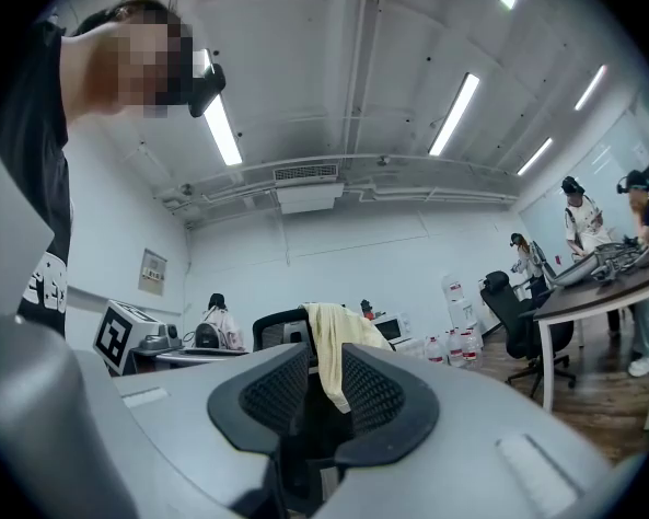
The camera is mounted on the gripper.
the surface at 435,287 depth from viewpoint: 2.51 m
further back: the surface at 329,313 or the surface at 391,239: the surface at 391,239
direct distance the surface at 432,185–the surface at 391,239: 1.65 m
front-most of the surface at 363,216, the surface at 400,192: the surface at 400,192
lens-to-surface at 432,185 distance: 2.98 m
